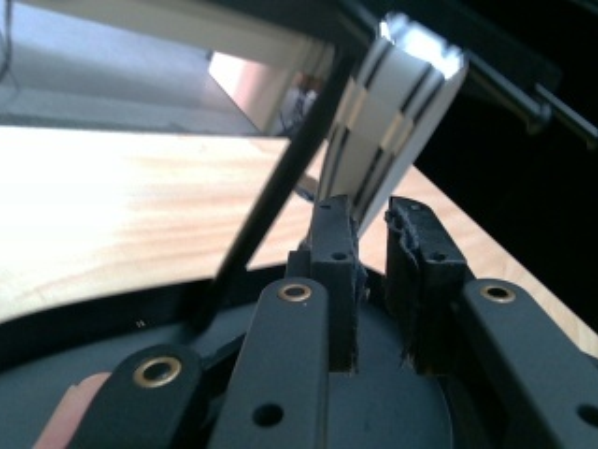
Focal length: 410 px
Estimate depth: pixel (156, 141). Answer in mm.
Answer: About 347 millimeters
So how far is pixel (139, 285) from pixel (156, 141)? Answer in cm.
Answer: About 15.4 centimeters
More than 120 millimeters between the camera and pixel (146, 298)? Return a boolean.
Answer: True
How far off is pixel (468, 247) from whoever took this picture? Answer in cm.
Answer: About 47.0 centimeters
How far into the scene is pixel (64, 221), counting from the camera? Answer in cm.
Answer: About 24.9 centimeters
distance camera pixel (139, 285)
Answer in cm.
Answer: About 23.6 centimeters
